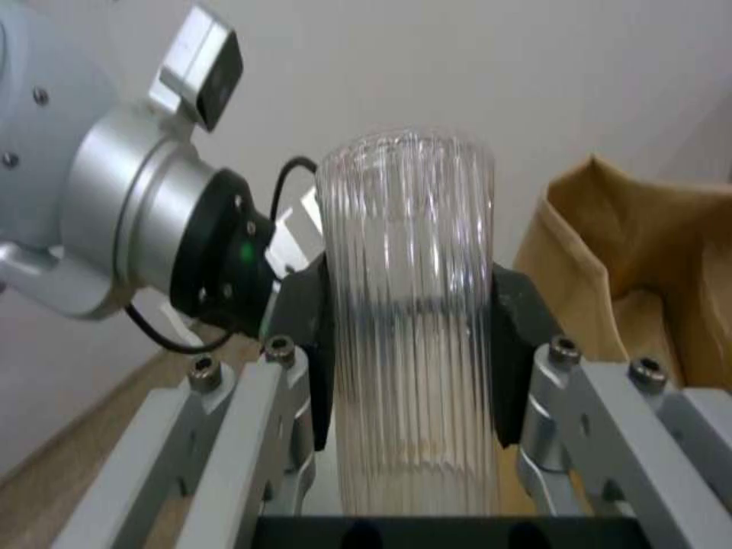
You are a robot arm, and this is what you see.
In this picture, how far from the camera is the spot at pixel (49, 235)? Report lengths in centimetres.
~20 centimeters
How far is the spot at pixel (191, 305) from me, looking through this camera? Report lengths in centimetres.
~21 centimeters
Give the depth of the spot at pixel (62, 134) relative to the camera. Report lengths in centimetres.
~19 centimeters
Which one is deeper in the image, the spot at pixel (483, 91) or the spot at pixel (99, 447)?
The spot at pixel (99, 447)
